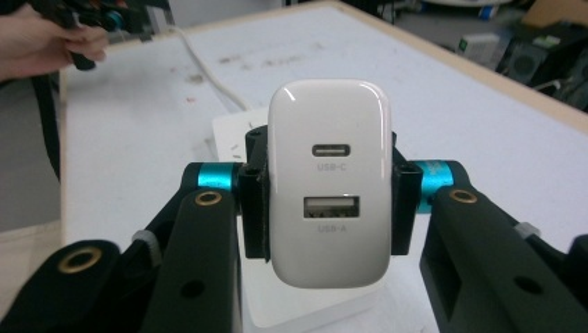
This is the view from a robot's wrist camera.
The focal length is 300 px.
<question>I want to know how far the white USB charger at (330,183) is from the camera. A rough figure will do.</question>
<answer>3 inches</answer>
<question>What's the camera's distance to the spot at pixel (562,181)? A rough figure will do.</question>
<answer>11 inches</answer>
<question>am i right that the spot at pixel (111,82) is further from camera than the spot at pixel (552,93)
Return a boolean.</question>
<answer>false</answer>
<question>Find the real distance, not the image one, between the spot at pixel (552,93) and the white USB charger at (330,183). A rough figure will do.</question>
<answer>70 inches</answer>
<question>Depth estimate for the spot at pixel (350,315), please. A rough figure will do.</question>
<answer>8 inches</answer>
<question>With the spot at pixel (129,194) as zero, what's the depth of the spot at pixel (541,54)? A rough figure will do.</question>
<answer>37 inches</answer>
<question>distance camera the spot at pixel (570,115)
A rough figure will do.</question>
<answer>14 inches</answer>
